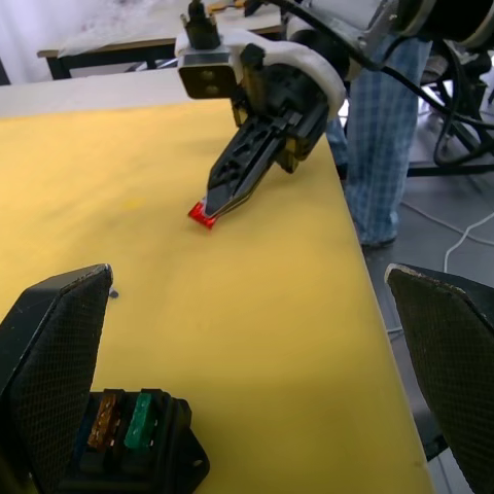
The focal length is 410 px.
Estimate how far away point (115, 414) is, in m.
0.150
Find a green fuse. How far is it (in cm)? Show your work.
Pixel: (142, 424)
Edge pixels: (134, 449), (150, 397)
Apparent span = sqrt((150 - 134)^2 + (449 - 397)^2) = 54 px
True span: about 1.8 cm
Distance from the camera = focal length * true span / apparent span = 410 * 1.8 / 54 = 13.7 cm
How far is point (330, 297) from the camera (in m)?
0.230
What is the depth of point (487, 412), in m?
0.067
